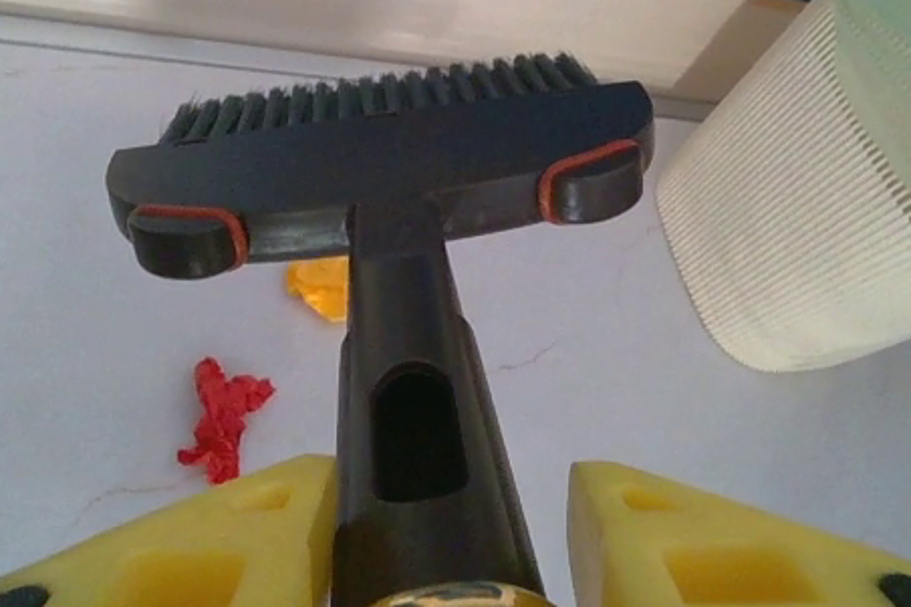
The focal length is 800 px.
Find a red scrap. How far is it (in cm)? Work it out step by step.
Position in the image: (228, 400)
Opposite edges: (199, 462), (236, 375)
Size in pixels = sqrt((236 - 199)^2 + (462 - 375)^2) = 95 px
True size: about 5.0 cm
Distance = focal length * true size / size in pixels = 800 * 5.0 / 95 = 42.1 cm
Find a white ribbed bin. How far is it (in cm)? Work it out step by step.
Position in the image: (815, 265)
Opposite edges: (724, 99), (897, 339)
Size in pixels = sqrt((897 - 724)^2 + (339 - 99)^2) = 296 px
True size: about 20.5 cm
Distance = focal length * true size / size in pixels = 800 * 20.5 / 296 = 55.4 cm
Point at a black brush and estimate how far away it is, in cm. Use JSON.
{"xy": [371, 172], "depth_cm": 18.1}
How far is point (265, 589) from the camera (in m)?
0.065
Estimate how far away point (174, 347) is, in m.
0.459
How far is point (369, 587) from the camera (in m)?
0.079
